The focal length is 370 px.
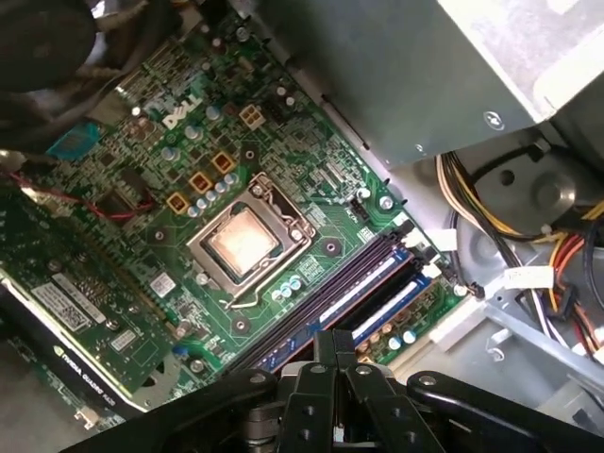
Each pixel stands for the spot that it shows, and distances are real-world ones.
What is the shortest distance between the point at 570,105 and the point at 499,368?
0.175 meters

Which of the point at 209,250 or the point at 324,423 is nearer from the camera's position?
the point at 324,423

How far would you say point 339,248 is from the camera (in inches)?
9.06

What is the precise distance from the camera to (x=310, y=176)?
227 millimetres

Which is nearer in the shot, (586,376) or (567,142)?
(586,376)

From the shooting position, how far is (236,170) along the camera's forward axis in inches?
8.90

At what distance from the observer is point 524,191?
239 millimetres

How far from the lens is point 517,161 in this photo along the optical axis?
23.7cm

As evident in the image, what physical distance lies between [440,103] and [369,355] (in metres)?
0.163

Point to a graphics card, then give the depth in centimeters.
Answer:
(85, 311), 17.8 centimeters

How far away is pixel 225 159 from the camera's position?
0.724 feet

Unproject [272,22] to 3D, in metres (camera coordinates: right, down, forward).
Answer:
(-0.017, -0.118, 0.211)

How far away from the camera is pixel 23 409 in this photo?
0.218 m

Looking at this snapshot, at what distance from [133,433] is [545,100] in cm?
11.9

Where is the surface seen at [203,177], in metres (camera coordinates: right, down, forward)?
(-0.059, -0.031, 0.221)

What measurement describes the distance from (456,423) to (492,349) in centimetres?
18.3

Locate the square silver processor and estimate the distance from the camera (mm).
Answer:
(244, 241), 225 mm

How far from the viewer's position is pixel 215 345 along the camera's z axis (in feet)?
0.776

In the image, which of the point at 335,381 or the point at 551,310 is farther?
the point at 551,310
